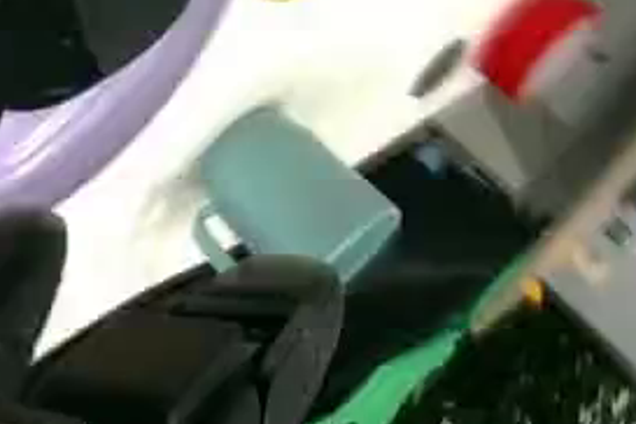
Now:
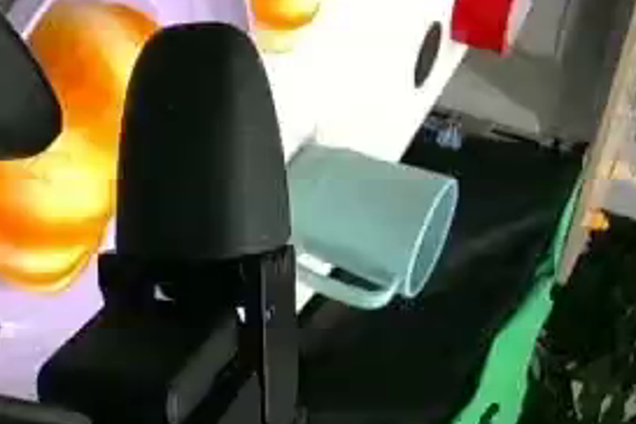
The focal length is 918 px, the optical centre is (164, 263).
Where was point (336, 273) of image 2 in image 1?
[238, 251]
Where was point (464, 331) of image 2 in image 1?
[353, 349]
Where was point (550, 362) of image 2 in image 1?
[433, 394]
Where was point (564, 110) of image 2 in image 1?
[550, 179]
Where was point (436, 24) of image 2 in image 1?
[459, 41]
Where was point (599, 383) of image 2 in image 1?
out of view
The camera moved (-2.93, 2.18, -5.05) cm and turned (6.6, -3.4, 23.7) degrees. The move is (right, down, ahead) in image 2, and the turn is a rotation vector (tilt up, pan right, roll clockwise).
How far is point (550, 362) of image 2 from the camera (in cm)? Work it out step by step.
Match in image 1: (433, 394)
Lens distortion: small
Corrected for the turn = (433, 394) rotated by (-6.6, 3.4, -23.7) degrees = (550, 369)
Parallax in y = 369 − 362 = 7 px, too small to triangulate
Estimated depth ≈ 401.7 cm
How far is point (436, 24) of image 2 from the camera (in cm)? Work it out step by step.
Match in image 1: (459, 41)
Lens distortion: small
Corrected for the turn = (459, 41) rotated by (-6.6, 3.4, -23.7) degrees = (417, 36)
Parallax in x = 417 − 436 = -19 px
Pixels from centre = 417 − 164 = 253 px
Depth = (focal length × move right − pixels from centre × move ahead) / parallax = (918 × (-2.93) − 253 × (-5.05)) / (-19) = (-2689.74 − (-1277.65)) / (-19) = -1412.09 / (-19) = 74.3 cm
